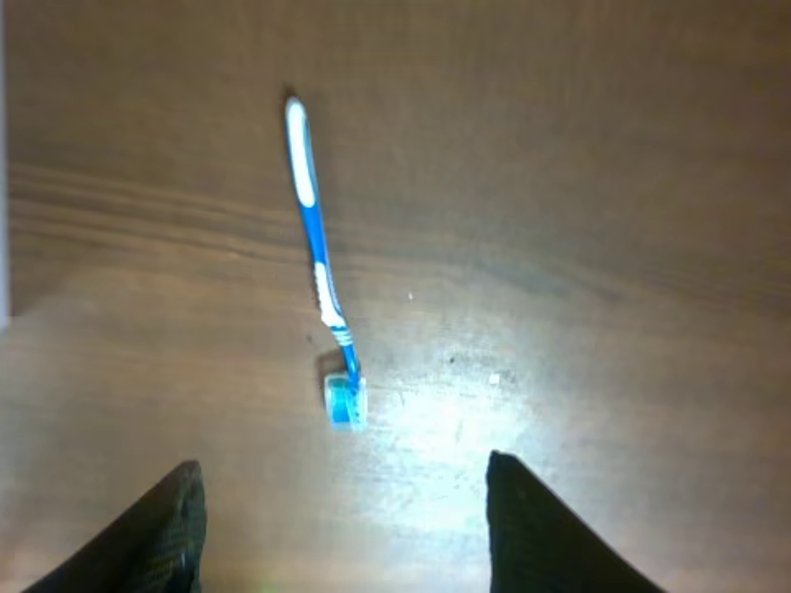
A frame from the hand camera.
**How far to the left or right of where the gripper is pointing is the toothbrush at (343, 384) (centimetres)? Digits only. Count right as positive.**
0.9

**In the approach direction, what's the distance between the fingertips and the toothbrush at (343, 384) (centimetres)? Digits only.**
19.3

